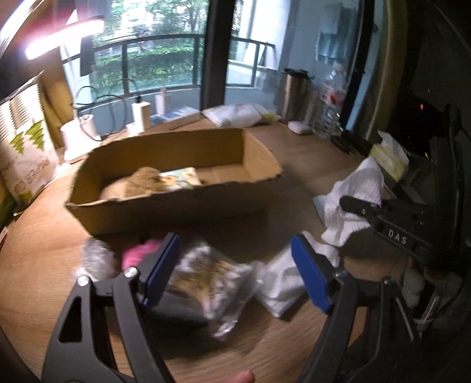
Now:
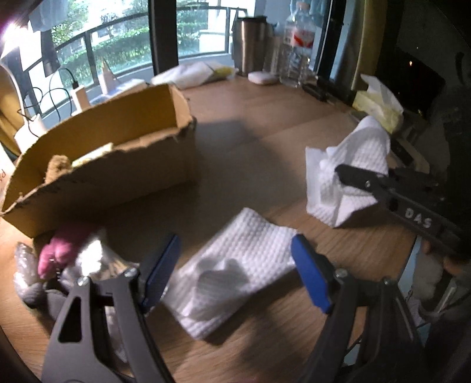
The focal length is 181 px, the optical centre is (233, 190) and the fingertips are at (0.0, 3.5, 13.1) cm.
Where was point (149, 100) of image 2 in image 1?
[226, 138]
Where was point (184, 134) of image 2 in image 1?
[277, 179]
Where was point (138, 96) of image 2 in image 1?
[216, 132]
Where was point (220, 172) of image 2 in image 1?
[282, 205]
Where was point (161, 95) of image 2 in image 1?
[236, 136]
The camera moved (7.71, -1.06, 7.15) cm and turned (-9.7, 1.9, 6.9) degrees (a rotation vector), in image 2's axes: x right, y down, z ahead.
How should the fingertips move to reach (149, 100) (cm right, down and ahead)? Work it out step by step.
Same point in image 1: (226, 138)
Lens distortion: too large to triangulate
Depth ≈ 19.9 cm
Right of the camera ≈ -11.1 cm
Down from the camera ≈ -11.9 cm
From the fingertips = (right, down, depth) - fingertips = (-11.1, -11.9, 19.9) - (0.0, 3.5, 13.1) = (-11.1, -15.4, 6.8) cm
Would closing now pinch that exact spot? no
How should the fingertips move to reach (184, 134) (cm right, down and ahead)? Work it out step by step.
Same point in image 1: (277, 179)
Lens distortion: small
Without the rotation = (277, 179) rotated by (9.7, -1.9, -6.9) degrees = (268, 143)
Disparity in x = 268 - 184 = 84 px
Pixels from centre = 268 - 233 = 35 px
Depth = (focal length · move right - pixels from centre · move ahead) / disparity = (181 · 7.71 - 35 · 7.15) / 84 = (1395.51 - 250.25) / 84 = 1145.26 / 84 = 13.6 cm
Right of the camera ≈ -3.9 cm
Down from the camera ≈ -4.5 cm
From the fingertips = (right, down, depth) - fingertips = (-3.9, -4.5, 13.6) - (0.0, 3.5, 13.1) = (-3.9, -8.0, 0.5) cm
Would closing now pinch that exact spot? no
